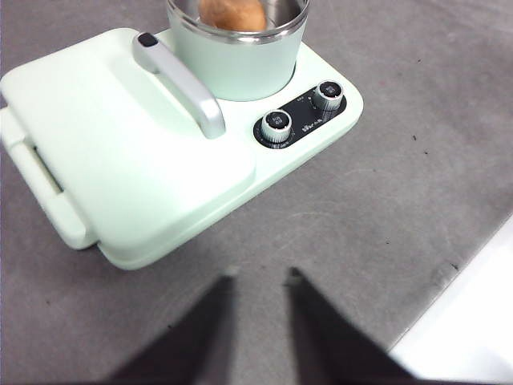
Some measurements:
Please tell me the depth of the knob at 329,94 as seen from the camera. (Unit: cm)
Depth: 43.0 centimeters.

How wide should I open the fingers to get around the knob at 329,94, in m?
I'd put it at 0.034 meters.

